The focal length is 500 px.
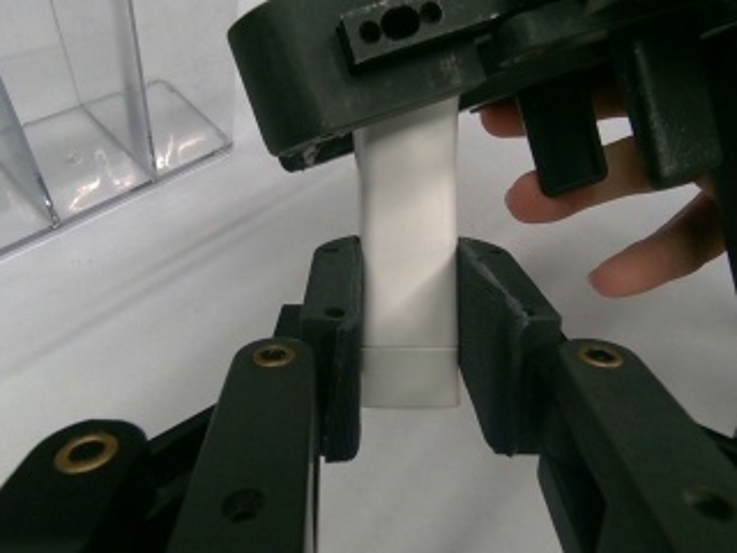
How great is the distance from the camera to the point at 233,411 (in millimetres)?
62

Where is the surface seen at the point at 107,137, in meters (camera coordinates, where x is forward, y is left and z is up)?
(0.174, 0.091, 0.049)

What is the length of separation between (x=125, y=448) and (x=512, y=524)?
0.142m

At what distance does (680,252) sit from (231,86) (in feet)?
0.581

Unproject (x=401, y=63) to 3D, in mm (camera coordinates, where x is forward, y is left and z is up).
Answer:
(98, -7, 42)

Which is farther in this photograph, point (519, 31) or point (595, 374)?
point (519, 31)

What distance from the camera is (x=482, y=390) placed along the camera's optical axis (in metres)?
0.092

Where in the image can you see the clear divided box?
[33, 127]

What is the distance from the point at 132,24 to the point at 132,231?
7.7cm

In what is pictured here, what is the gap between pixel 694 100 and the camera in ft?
0.348

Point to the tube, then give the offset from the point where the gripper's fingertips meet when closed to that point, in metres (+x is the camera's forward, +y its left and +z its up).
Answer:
(411, 282), offset (-0.010, 0.002, 0.005)

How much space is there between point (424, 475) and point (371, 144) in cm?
11.4

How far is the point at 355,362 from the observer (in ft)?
0.274

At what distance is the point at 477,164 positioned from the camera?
0.266m

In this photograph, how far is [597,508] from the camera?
0.066 meters

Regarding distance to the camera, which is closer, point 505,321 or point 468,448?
point 505,321

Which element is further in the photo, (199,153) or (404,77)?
(199,153)

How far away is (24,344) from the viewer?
0.160m

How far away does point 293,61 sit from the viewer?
0.095 meters
